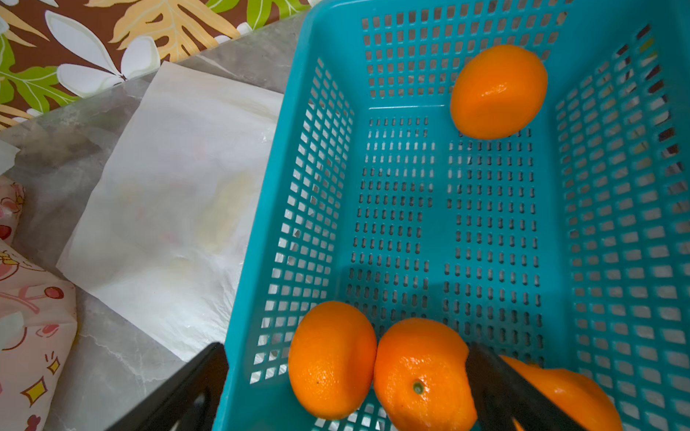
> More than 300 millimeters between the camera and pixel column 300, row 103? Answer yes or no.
no
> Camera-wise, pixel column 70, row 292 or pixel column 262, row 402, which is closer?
pixel column 262, row 402
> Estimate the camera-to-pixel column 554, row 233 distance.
218 millimeters
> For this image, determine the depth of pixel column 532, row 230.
223 millimeters
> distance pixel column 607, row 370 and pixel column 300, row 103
280 millimeters
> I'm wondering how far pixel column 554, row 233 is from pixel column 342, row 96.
232 millimeters
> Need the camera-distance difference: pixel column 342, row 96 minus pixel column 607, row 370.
98 millimeters
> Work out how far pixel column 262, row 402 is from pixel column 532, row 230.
254 millimeters
